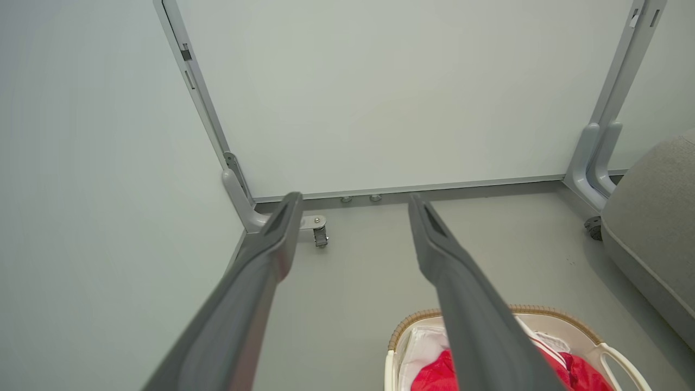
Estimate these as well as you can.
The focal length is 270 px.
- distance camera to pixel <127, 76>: 0.350 metres.
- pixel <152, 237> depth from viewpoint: 0.379 metres.
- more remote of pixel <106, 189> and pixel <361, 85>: Pixel <361, 85>.
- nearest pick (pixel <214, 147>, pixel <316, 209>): Pixel <214, 147>.
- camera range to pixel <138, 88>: 0.368 metres.
